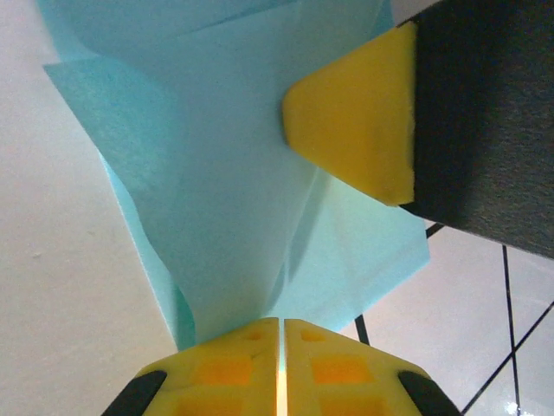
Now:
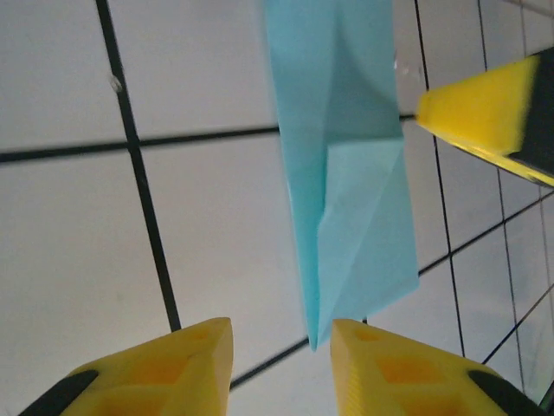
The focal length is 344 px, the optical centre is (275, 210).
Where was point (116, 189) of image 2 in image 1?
out of view
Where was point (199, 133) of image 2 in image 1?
out of view
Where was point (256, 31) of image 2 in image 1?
out of view
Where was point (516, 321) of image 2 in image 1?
out of view
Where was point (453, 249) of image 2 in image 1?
hidden
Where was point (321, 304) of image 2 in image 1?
[272, 295]
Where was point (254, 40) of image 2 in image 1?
out of view
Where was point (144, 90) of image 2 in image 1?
out of view
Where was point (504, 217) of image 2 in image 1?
out of view
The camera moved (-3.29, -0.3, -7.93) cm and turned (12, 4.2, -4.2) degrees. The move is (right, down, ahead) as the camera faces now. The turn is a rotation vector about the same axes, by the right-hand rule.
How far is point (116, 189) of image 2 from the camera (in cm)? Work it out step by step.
Match in image 1: out of view, so can't triangulate
Depth by eye ≈ 11.5 cm
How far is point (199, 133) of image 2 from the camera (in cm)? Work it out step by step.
Match in image 1: out of view, so can't triangulate
Depth by eye ≈ 13.3 cm
